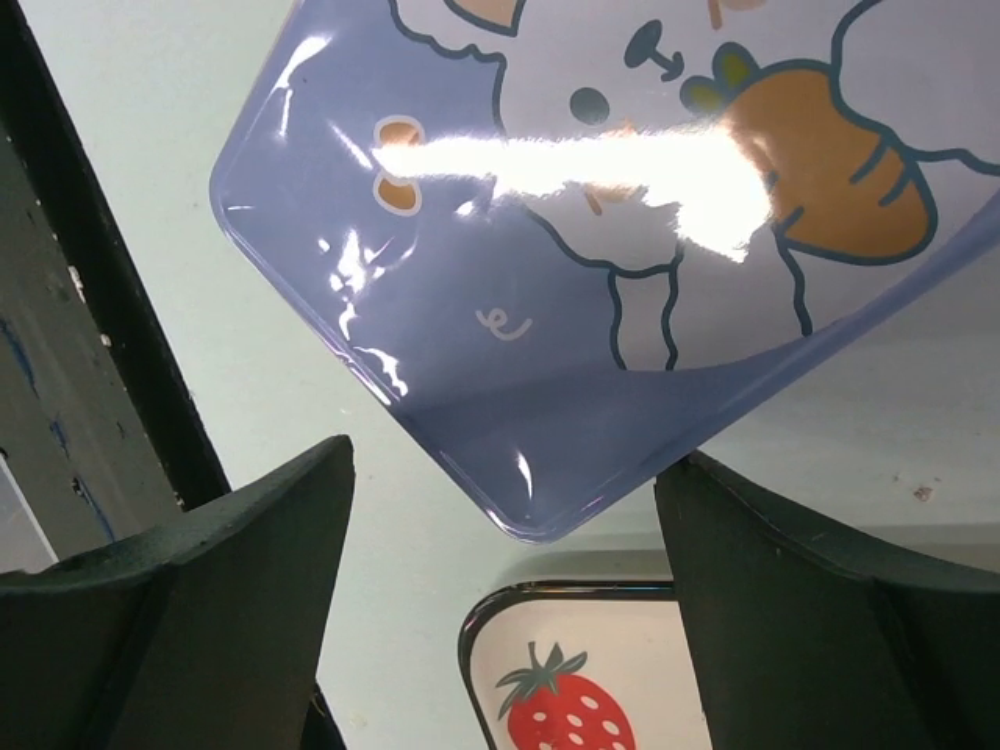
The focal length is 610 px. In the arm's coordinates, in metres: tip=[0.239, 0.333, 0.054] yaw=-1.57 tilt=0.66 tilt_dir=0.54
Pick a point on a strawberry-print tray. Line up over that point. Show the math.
Strawberry-print tray: pixel (571, 664)
Where the gripper would land: (502, 448)
Offset right in the image ≈ 0.009 m
Offset up in the image ≈ -0.100 m
Image right, in the arm's axes = (cos(yaw), sin(yaw)) = (cos(-1.57), sin(-1.57)) = (0.001, -1.000)
Image up, in the arm's axes = (-sin(yaw), cos(yaw)) = (1.000, 0.001)
Move = offset right × image right + offset up × image up = 0.009 × (0.001, -1.000) + (-0.100) × (1.000, 0.001) = (-0.100, -0.009) m
Target = tip + move = (0.239, 0.333) + (-0.100, -0.009) = (0.139, 0.324) m
Length of the move = √((-0.100)² + (-0.009)²) = 0.100 m
Lined up already (within 0.02 m)? 0.100 ≥ 0.02, so no
